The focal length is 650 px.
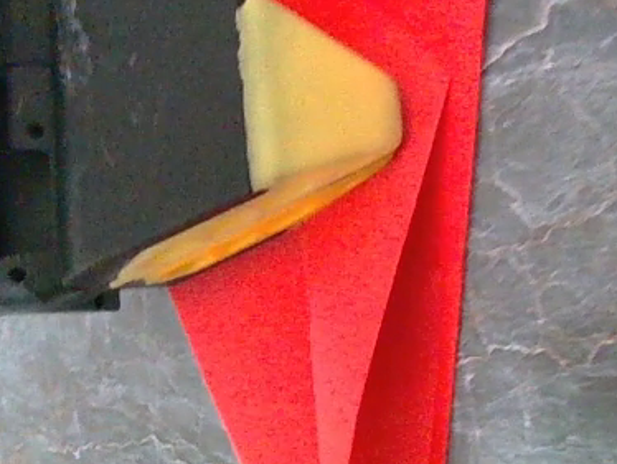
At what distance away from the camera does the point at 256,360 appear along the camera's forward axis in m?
0.169

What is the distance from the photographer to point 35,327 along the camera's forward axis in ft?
0.836

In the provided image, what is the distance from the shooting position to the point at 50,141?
0.382ft

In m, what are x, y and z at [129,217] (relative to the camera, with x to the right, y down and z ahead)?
(-0.030, -0.002, 0.109)

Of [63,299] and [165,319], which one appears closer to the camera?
[63,299]

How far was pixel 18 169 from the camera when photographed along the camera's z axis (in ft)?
0.397

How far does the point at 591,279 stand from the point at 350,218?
0.176 feet

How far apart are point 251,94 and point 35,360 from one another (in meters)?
0.188

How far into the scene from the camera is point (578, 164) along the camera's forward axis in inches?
4.55

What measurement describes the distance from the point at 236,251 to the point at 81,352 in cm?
10.3

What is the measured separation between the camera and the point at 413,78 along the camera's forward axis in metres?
0.135

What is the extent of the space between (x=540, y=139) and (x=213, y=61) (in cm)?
6.1

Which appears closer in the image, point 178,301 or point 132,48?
point 132,48

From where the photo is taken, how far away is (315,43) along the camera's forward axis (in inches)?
4.73

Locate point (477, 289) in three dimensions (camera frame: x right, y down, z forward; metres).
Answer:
(0.034, 0.012, 0.128)

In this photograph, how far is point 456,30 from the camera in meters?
0.131

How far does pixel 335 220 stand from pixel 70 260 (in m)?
0.061

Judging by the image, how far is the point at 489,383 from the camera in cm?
12.5

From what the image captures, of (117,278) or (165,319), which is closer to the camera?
(117,278)

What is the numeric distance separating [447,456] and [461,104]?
0.236ft

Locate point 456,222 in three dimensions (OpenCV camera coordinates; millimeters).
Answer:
(30, -2, 130)
